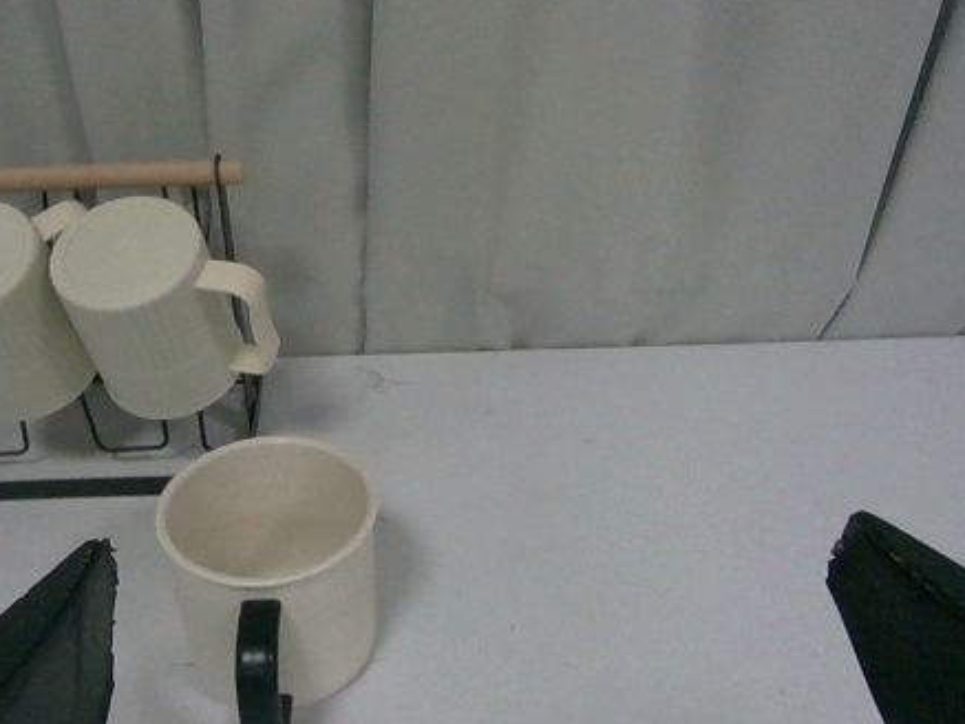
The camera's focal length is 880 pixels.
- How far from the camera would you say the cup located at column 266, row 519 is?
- 43.2 cm
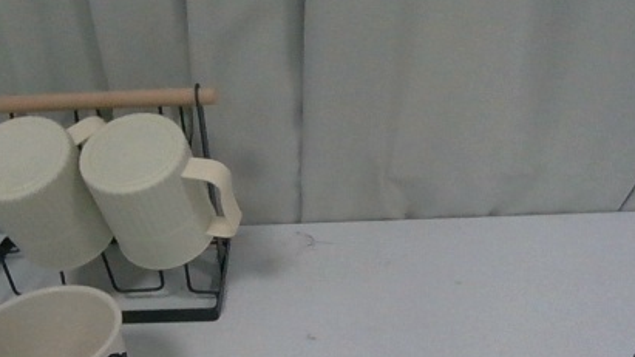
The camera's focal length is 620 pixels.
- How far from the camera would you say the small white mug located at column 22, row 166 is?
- 41.2 cm
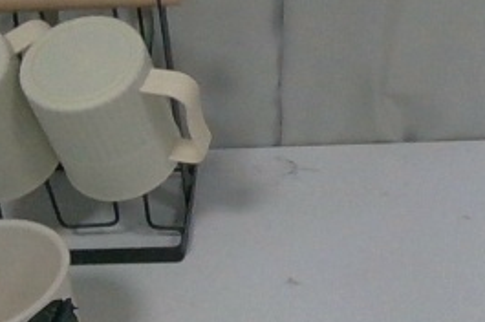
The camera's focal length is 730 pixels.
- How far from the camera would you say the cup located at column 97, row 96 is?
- 40.7 cm
